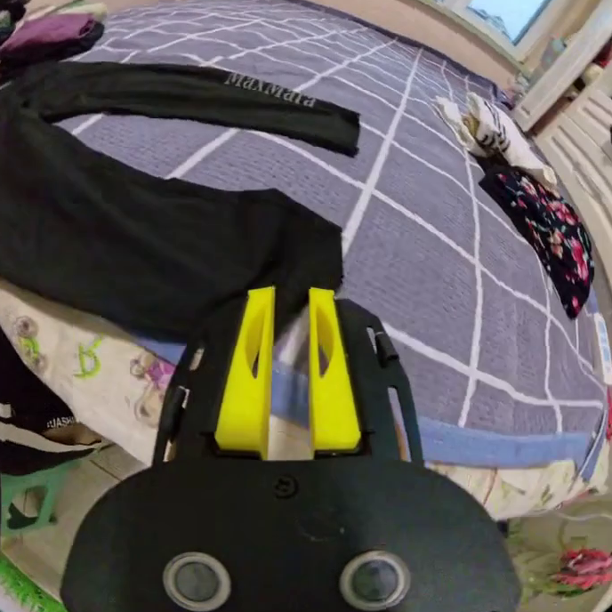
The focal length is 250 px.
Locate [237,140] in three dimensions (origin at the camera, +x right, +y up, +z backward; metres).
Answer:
(-0.078, 0.188, -0.242)

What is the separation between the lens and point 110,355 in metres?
0.146

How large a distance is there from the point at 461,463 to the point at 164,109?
517 mm

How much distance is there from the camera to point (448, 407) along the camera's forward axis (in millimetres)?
199

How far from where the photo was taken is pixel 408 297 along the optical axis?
23.0 cm

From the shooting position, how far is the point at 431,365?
0.210m

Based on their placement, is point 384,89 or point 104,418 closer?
point 104,418

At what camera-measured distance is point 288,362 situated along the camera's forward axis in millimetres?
178

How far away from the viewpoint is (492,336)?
0.246 metres

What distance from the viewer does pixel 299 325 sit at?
19.1cm

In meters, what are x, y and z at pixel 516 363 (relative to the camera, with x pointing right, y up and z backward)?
(0.261, -0.074, -0.243)

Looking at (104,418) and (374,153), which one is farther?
(374,153)

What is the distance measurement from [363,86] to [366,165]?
31.6 cm

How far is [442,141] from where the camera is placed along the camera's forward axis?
40.0cm

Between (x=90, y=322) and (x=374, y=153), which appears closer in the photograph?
(x=90, y=322)

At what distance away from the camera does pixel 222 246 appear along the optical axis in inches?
7.46

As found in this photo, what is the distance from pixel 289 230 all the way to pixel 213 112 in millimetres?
211

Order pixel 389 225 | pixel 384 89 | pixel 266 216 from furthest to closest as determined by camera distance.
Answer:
pixel 384 89, pixel 389 225, pixel 266 216

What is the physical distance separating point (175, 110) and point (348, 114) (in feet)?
0.824

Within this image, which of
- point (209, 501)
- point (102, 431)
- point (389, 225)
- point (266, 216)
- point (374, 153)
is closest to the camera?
point (209, 501)

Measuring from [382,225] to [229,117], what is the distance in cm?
23.2

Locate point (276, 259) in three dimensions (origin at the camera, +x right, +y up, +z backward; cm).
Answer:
(-2.4, 3.8, -20.2)

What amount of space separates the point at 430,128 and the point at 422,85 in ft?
1.271
